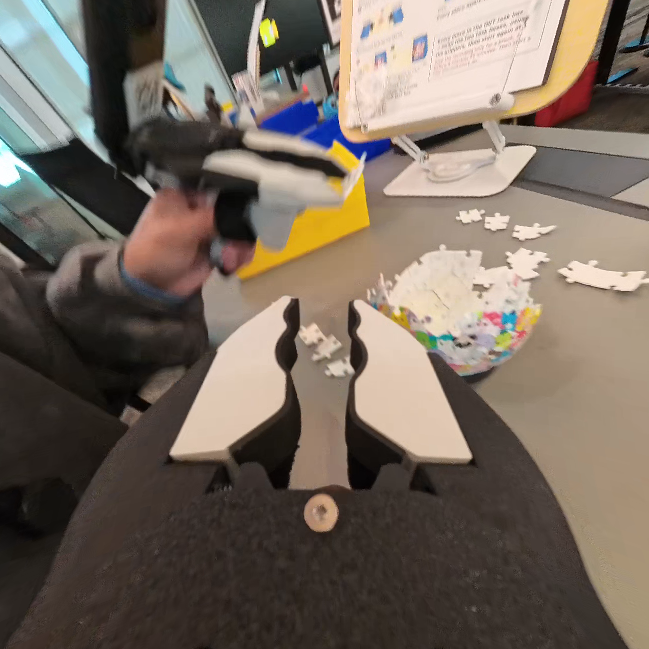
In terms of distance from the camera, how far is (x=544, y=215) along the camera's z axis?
0.358m

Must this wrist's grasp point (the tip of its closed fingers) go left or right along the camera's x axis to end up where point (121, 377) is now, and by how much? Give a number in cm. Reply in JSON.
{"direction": "left", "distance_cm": 23.2}

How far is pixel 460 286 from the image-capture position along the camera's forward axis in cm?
28.2

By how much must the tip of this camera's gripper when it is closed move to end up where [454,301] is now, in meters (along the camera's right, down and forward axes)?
(0.138, -0.014, 0.145)

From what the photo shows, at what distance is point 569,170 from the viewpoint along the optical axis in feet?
1.313

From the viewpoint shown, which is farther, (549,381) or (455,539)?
(549,381)

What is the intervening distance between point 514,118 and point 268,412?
1606 millimetres

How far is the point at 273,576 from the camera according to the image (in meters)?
0.042

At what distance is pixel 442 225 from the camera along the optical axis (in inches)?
16.60

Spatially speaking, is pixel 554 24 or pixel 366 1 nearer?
pixel 554 24

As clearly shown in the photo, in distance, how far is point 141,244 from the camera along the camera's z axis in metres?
0.222

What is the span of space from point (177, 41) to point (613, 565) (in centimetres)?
546.5

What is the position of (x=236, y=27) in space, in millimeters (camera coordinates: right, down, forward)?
(-850, -2866, 2628)

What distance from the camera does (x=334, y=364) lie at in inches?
12.28

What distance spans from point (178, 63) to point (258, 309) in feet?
16.593

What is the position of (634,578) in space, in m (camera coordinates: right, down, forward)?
(0.167, 0.136, 0.146)

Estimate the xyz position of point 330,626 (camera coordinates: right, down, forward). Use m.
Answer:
(0.001, 0.042, 0.038)

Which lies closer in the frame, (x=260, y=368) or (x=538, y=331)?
(x=260, y=368)

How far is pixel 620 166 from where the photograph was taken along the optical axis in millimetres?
368

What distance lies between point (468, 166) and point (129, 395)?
2.140 ft

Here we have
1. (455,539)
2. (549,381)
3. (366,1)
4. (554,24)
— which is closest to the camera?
(455,539)

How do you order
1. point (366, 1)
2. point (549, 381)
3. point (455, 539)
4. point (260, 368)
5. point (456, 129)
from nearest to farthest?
point (455, 539) → point (260, 368) → point (549, 381) → point (366, 1) → point (456, 129)

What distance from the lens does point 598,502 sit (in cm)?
17.0

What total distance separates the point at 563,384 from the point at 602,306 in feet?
0.313

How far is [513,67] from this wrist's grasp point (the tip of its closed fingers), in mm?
406

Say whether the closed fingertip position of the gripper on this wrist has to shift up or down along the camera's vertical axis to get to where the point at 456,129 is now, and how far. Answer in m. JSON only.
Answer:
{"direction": "up", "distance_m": 0.431}

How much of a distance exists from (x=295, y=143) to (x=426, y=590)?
10.14 inches
